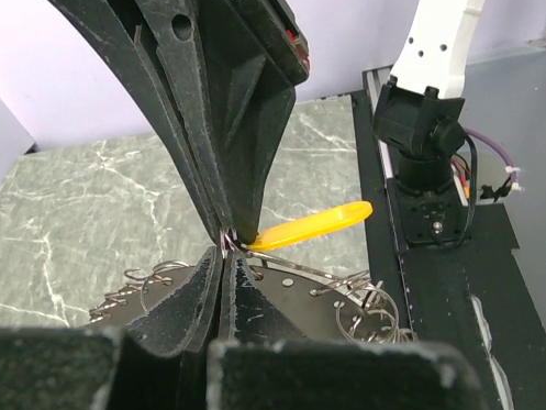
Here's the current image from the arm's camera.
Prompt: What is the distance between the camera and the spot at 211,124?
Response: 6.0in.

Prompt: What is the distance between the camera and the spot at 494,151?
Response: 22.8in.

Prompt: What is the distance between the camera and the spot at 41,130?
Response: 35.4in.

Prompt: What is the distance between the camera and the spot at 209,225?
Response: 6.2in.

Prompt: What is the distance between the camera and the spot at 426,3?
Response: 16.8in.

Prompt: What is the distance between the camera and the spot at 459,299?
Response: 17.9in.

